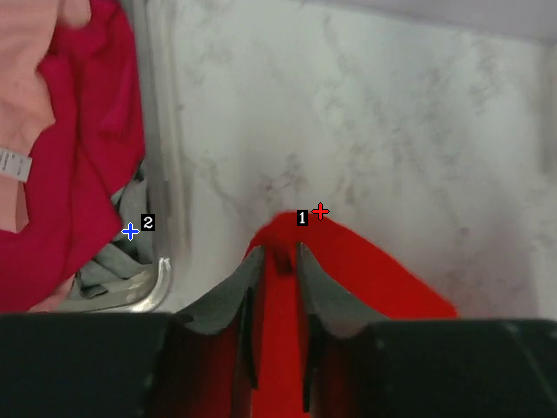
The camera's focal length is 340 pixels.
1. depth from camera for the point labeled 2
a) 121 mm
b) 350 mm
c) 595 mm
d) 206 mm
b) 350 mm
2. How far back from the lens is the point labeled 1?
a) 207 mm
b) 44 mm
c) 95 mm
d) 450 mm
d) 450 mm
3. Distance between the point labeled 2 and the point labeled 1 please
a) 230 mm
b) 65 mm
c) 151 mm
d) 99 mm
a) 230 mm
